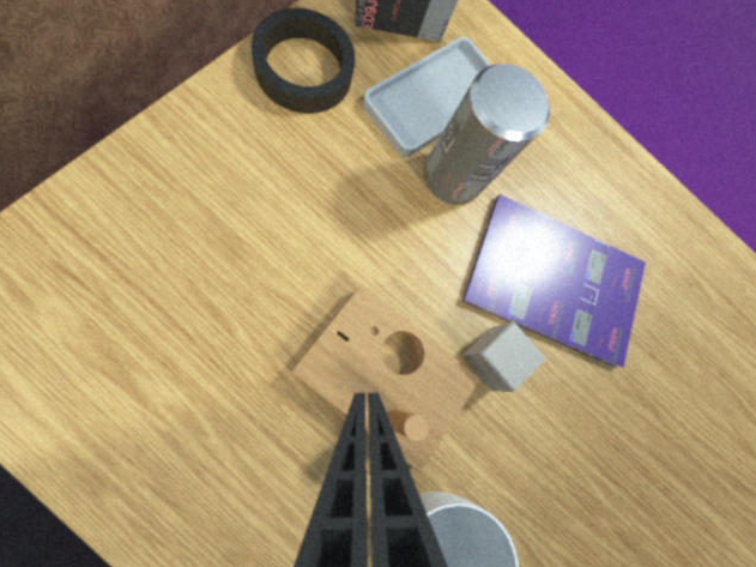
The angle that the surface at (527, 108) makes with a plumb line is 90°.
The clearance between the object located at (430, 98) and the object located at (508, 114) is 1.0 centimetres.
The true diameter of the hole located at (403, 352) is 3.9 centimetres.
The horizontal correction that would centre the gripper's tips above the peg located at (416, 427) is 6.5 centimetres.
